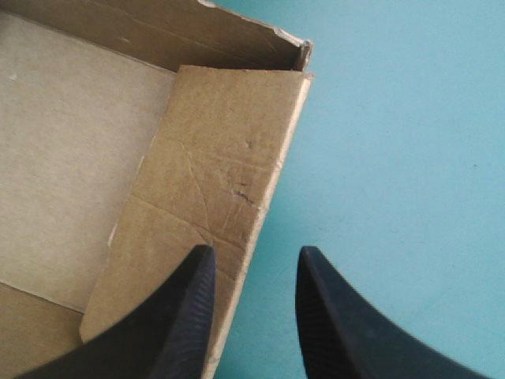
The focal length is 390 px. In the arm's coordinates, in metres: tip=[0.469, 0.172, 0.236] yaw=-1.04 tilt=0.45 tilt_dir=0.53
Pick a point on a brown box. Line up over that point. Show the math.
Brown box: pixel (134, 162)
Going straight down, the gripper lands at: (255, 265)
Gap right in the picture ≈ -0.080 m
Gap up in the picture ≈ 0.049 m
Picture right, in the arm's axes = (cos(yaw), sin(yaw)) = (cos(-1.04), sin(-1.04)) = (0.506, -0.862)
Picture up, in the arm's axes = (-sin(yaw), cos(yaw)) = (0.862, 0.506)
Move = gap right × picture right + gap up × picture up = -0.080 × (0.506, -0.862) + 0.049 × (0.862, 0.506) = (0.002, 0.094) m
Goal = tip + move = (0.469, 0.172) + (0.002, 0.094) = (0.471, 0.266) m
Distance to move = √(0.002² + 0.094²) = 0.094 m
Lined up before moving (within 0.02 m)? 0.094 ≥ 0.02, so no
